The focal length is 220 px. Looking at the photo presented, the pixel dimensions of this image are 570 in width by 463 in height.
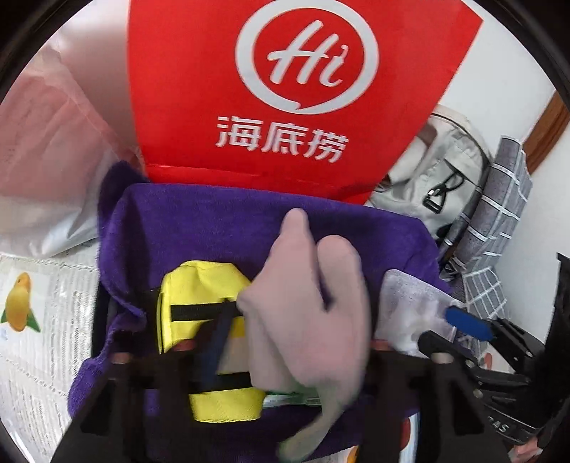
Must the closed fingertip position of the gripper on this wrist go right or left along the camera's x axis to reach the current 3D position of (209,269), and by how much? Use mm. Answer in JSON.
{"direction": "left", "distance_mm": 48}

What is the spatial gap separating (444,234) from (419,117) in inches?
7.40

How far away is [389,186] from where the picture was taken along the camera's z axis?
0.804 feet

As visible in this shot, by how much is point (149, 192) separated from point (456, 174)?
32.4 cm

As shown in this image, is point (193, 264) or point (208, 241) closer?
point (193, 264)

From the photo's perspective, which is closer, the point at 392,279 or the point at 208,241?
the point at 208,241

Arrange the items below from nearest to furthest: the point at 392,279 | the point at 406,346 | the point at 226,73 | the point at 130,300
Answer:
the point at 226,73
the point at 130,300
the point at 406,346
the point at 392,279

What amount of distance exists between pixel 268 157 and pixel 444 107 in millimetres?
196

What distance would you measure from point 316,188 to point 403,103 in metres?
0.11

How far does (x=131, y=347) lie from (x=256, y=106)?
0.584 feet

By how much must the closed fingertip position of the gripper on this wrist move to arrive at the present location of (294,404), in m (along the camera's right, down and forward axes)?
(0.010, 0.084, 0.005)

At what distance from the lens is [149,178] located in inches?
6.38

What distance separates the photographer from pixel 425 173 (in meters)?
0.21

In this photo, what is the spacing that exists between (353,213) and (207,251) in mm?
145

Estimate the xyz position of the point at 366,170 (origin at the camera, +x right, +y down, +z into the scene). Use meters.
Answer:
(0.077, -0.070, 0.180)

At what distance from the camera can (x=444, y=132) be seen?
0.514ft

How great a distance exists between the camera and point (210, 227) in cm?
17.9

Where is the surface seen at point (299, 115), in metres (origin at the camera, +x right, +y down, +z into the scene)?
(0.012, -0.089, 0.129)

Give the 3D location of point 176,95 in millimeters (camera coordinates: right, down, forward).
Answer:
(-67, -97, 103)

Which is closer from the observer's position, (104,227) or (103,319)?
(103,319)

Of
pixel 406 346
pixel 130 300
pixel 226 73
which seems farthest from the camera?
pixel 406 346

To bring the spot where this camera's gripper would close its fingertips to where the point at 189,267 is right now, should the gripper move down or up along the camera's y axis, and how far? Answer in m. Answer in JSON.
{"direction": "up", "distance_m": 0.022}

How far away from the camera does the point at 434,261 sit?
213mm

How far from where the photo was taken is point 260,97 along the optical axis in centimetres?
11.4

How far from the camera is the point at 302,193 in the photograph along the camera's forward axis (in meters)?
0.20

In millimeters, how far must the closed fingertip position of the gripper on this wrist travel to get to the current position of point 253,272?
59

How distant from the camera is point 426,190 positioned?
0.705 ft
